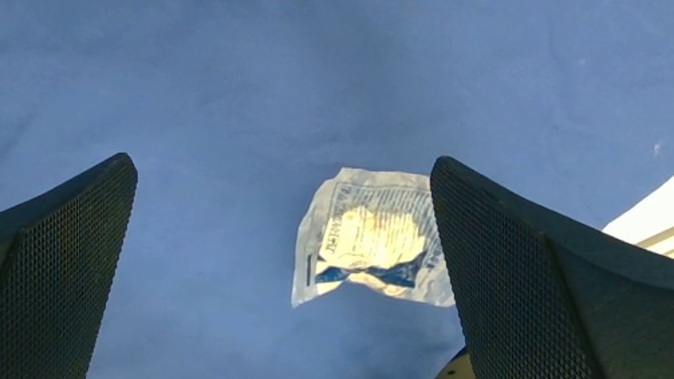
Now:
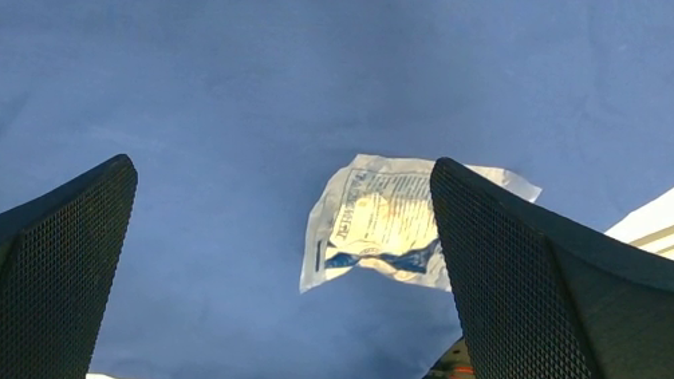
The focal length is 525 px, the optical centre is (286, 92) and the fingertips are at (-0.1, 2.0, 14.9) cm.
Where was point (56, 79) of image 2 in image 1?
[61, 98]
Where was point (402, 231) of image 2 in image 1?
[389, 243]
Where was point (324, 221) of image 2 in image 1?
[313, 234]
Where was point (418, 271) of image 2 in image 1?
[407, 285]
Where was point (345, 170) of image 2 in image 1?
[330, 183]
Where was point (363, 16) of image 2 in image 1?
[341, 36]
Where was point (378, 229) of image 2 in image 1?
[365, 242]
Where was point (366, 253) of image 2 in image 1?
[355, 267]
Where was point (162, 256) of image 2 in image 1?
[159, 274]
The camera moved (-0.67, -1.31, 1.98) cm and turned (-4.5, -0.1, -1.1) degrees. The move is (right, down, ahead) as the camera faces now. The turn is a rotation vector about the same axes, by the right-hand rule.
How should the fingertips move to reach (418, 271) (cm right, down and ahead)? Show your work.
In image 1: (407, 285)
Lens distortion: small
Without the rotation = (407, 285) rotated by (4.5, 0.1, 1.1) degrees = (402, 242)
Shift in y = 242 − 271 = -29 px
Pixels from centre = 242 − 92 = 150 px
Depth = (focal length × move down − pixels from centre × move ahead) / shift = (525 × (-1.31) − 150 × 1.98) / (-29) = (-687.75 − 297) / (-29) = -984.75 / (-29) = 34.0 cm
Right of the camera = (x − centre x) × depth / focal length = (418 − 286) × 34.0 / 525 = 8.5 cm
Down from the camera = (y − centre y) × depth / focal length = (271 − 92) × 34.0 / 525 = 11.6 cm
Offset = (right, down, depth) − fingertips = (8.5, 11.6, 34.0) − (-0.1, 2.0, 14.9) = (8.6, 9.6, 19.1) cm
Between the fingers? no
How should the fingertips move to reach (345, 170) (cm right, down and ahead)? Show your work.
In image 1: (330, 183)
Lens distortion: small
Without the rotation = (330, 183) rotated by (4.5, 0.1, 1.1) degrees = (329, 142)
Shift in y = 142 − 170 = -28 px
Pixels from centre = 142 − 92 = 50 px
Depth = (focal length × move down − pixels from centre × move ahead) / shift = (525 × (-1.31) − 50 × 1.98) / (-28) = (-687.75 − 99) / (-28) = -786.75 / (-28) = 28.1 cm
Right of the camera = (x − centre x) × depth / focal length = (345 − 286) × 28.1 / 525 = 3.2 cm
Down from the camera = (y − centre y) × depth / focal length = (170 − 92) × 28.1 / 525 = 4.2 cm
Offset = (right, down, depth) − fingertips = (3.2, 4.2, 28.1) − (-0.1, 2.0, 14.9) = (3.3, 2.2, 13.2) cm
Between the fingers? no
